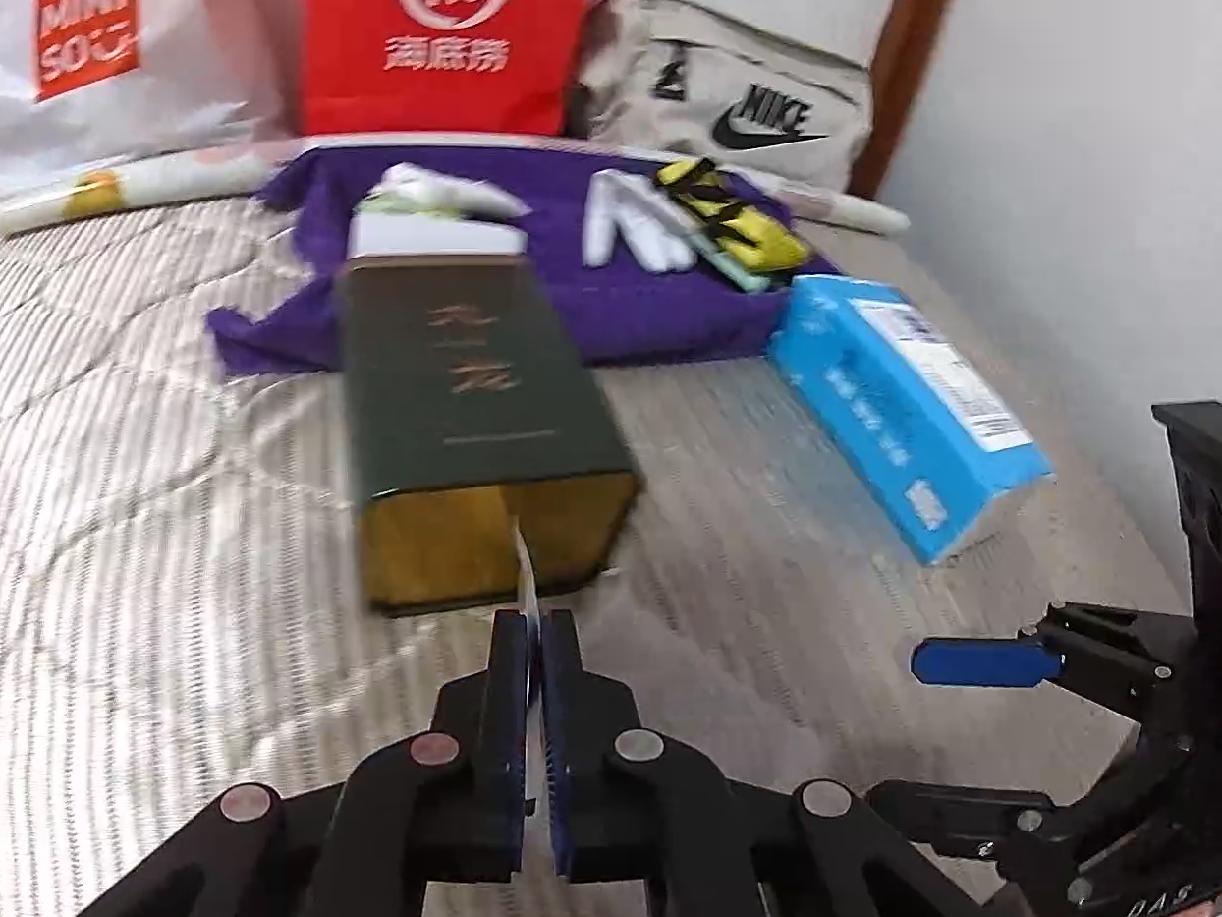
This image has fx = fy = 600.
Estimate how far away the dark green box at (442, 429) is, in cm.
16.8
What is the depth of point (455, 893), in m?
0.135
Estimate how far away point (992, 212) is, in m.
0.534
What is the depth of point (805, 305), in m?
0.288
